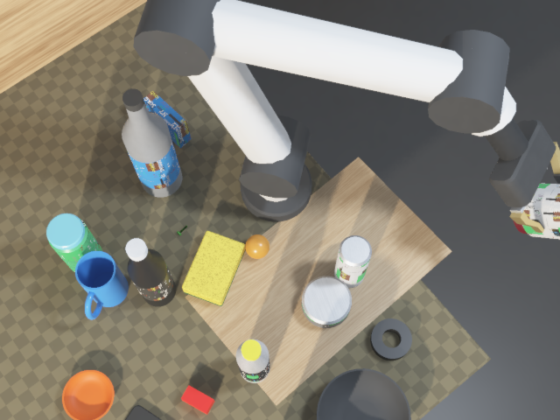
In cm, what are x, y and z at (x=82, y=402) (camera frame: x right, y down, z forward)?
(-32.7, 31.8, 130.6)

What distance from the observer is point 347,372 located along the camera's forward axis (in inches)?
50.42

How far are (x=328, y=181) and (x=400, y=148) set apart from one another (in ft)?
3.54

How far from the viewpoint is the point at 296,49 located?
99.8 centimetres

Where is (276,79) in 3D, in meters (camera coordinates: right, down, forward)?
(-0.010, -0.427, 2.576)

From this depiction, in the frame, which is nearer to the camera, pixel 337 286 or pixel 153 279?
pixel 153 279

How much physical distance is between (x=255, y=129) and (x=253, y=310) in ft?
1.15

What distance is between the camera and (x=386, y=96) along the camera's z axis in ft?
8.37

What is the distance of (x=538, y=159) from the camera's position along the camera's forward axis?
117.9 centimetres

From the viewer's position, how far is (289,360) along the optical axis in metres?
1.33

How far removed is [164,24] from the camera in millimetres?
935

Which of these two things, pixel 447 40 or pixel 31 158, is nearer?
pixel 447 40

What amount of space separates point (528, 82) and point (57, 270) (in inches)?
69.16

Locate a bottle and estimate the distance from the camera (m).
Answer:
[150, 147], 1.263 m

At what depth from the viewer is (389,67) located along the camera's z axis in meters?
1.03

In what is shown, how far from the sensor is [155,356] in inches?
52.64

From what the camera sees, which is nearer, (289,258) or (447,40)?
(447,40)

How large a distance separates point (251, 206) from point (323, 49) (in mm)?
456

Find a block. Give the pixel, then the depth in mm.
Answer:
[198, 400], 1288 mm
